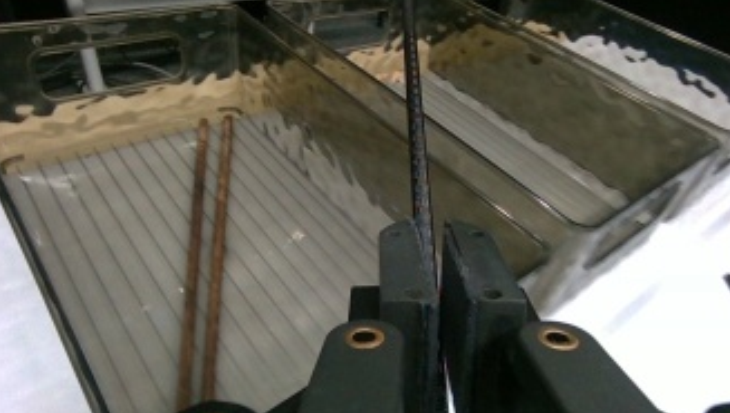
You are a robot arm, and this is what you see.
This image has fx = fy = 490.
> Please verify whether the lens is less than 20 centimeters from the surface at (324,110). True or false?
False.
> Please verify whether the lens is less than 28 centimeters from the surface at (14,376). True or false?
True.
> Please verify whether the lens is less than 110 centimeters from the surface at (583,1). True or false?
True.
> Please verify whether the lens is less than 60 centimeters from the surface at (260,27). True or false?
True.
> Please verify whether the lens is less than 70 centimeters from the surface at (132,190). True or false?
True.
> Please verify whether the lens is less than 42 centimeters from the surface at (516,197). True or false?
True.
